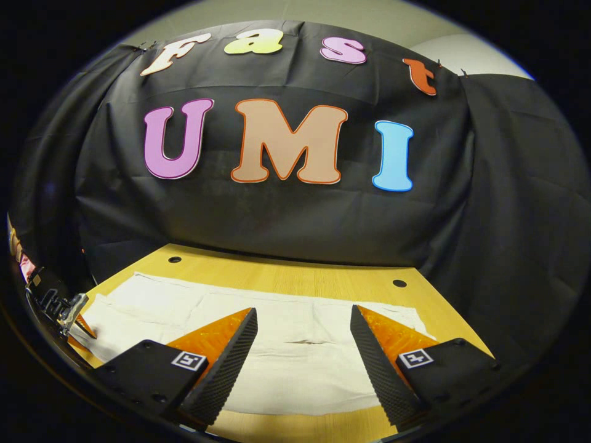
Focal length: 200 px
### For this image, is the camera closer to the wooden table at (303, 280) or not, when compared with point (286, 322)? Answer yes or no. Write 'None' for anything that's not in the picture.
No.

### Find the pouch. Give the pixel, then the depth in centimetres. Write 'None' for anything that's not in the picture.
None

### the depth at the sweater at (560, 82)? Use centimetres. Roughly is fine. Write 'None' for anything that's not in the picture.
None

